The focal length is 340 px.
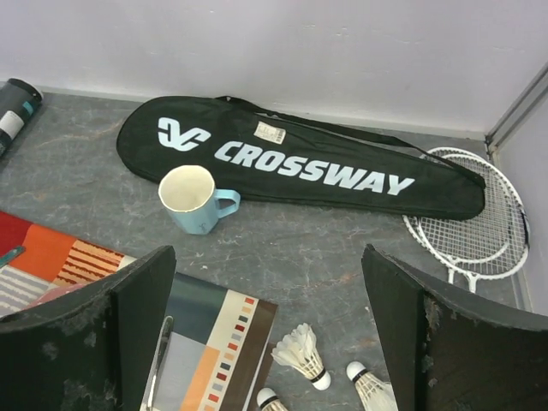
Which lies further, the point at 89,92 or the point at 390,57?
the point at 89,92

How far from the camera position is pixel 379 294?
4.98 inches

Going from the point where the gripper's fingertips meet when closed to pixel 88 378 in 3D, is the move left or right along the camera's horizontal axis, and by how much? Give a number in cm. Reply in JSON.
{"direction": "left", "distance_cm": 4.3}

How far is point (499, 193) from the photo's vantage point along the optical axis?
61.0 centimetres

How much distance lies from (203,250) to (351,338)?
274 millimetres

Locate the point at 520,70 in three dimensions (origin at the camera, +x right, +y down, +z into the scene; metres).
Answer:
(0.434, -0.238, 0.580)

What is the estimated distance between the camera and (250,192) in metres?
0.607

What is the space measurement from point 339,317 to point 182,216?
0.281 meters

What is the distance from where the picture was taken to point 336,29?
570 mm

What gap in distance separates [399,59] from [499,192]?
30.5 centimetres

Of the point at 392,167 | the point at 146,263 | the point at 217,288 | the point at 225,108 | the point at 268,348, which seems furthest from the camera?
the point at 225,108

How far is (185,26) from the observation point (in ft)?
2.006

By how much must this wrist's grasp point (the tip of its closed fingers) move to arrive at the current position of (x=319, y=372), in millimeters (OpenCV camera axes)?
(66, 206, 304)

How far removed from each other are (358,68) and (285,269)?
15.64 inches

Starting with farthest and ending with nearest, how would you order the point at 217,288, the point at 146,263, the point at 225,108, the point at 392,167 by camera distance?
the point at 225,108 → the point at 392,167 → the point at 217,288 → the point at 146,263

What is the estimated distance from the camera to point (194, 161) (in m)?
0.651

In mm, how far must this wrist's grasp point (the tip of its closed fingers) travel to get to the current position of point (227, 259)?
422

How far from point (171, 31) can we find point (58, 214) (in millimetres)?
398

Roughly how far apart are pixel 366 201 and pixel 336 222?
2.49 inches

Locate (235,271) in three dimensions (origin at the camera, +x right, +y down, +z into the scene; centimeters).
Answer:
(-6.0, 10.6, 54.8)

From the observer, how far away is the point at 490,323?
65 millimetres

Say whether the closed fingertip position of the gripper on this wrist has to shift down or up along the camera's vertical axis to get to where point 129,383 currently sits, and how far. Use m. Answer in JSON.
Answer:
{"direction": "down", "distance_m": 0.034}

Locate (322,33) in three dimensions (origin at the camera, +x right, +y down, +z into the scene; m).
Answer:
(0.087, -0.302, 0.582)

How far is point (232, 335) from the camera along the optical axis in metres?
0.499

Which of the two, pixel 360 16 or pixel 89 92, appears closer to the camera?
pixel 360 16

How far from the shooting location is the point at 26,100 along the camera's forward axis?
707 millimetres

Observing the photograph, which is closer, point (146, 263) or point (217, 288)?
point (146, 263)
